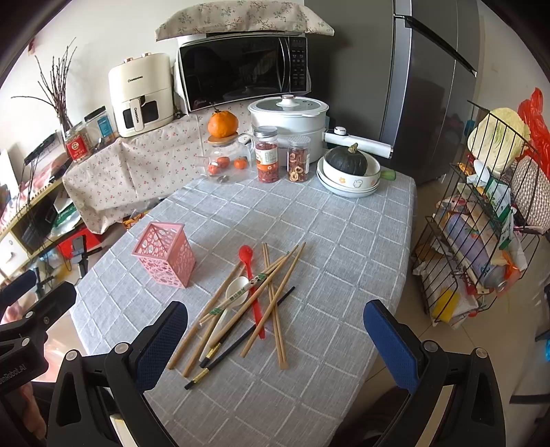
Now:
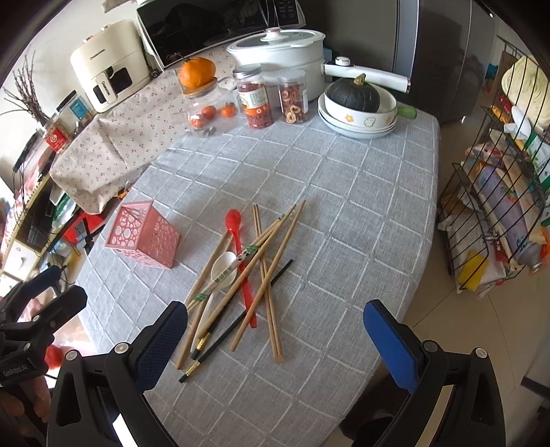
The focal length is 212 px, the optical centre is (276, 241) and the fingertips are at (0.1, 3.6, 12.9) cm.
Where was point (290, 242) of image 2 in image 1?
[292, 274]
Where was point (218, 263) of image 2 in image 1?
[233, 286]
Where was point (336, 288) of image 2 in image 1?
[330, 309]
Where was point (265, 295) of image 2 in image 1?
[273, 313]
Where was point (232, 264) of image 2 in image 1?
[245, 286]
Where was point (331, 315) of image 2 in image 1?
[327, 330]
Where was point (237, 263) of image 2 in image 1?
[249, 286]
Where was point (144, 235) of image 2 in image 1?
[173, 250]
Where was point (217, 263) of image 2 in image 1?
[231, 286]
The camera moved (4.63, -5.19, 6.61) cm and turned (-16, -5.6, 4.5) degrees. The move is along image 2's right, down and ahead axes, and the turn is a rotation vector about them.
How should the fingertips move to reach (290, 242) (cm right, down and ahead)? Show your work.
Match in image 1: (292, 274)
Lens distortion: small
Corrected for the turn = (292, 274) rotated by (16, 5.6, -4.5) degrees = (313, 212)
Disparity in y = 212 - 242 = -30 px
Pixels from centre = 212 - 241 = -29 px
Depth = (focal length × move down - pixels from centre × move ahead) / disparity = (212 × (-5.19) - (-29) × 6.61) / (-30) = (-1100.28 - (-191.69)) / (-30) = -908.59 / (-30) = 30.3 cm
Right of the camera = (x - centre x) × depth / focal length = (290 - 276) × 30.3 / 212 = 2.0 cm
Down from the camera = (y - centre y) × depth / focal length = (242 - 241) × 30.3 / 212 = 0.1 cm
From the fingertips = (right, down, depth) - fingertips = (2.0, 0.1, 30.3) - (0.1, 3.6, 12.9) = (1.9, -3.5, 17.4) cm
Would the fingertips close on that exact spot? no
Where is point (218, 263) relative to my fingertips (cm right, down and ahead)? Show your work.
Match in image 1: (233, 286)
Lens distortion: small
Corrected for the turn = (233, 286) rotated by (16, 5.6, -4.5) degrees = (256, 228)
Disparity in x = 256 - 218 = 38 px
Pixels from centre = 256 - 276 = -20 px
Depth = (focal length × move right - pixels from centre × move ahead) / disparity = (212 × 4.63 - (-20) × 6.61) / 38 = (981.56 - (-132.2)) / 38 = 1113.76 / 38 = 29.3 cm
Right of the camera ≈ -8.2 cm
Down from the camera ≈ 3.1 cm
From the fingertips = (right, down, depth) - fingertips = (-8.2, 3.1, 29.3) - (0.1, 3.6, 12.9) = (-8.3, -0.5, 16.4) cm
Would the fingertips close on that exact spot? no
